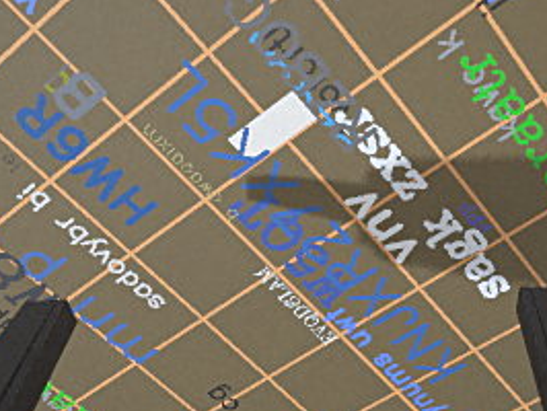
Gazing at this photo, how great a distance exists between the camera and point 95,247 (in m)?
0.162

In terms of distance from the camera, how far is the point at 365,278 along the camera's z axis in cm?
15.4

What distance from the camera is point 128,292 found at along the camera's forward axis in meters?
0.168

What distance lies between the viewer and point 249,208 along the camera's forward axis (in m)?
0.149

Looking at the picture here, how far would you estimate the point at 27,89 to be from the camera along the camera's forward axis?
14.2cm

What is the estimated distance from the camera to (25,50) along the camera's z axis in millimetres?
137

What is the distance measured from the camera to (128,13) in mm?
129
